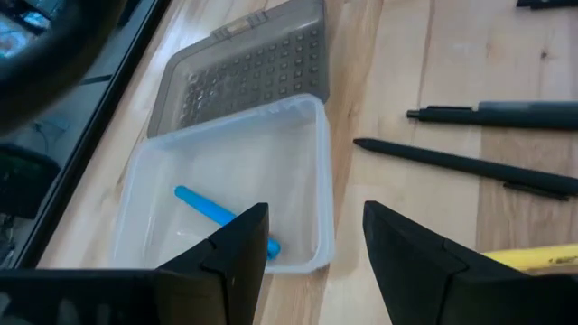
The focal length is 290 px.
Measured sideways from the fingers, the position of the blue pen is 7 cm to the left.
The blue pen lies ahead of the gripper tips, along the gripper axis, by 13 cm.
